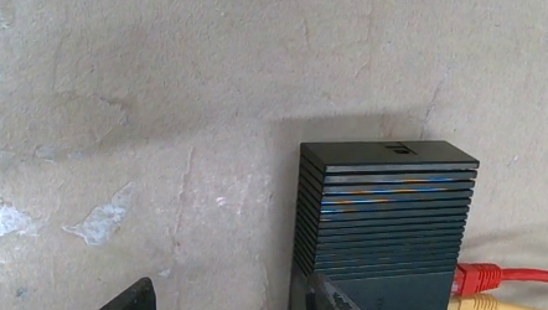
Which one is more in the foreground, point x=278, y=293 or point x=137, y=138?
point x=137, y=138
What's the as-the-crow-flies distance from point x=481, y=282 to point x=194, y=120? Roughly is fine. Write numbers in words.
six inches
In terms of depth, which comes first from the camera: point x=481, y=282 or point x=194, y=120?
point x=194, y=120
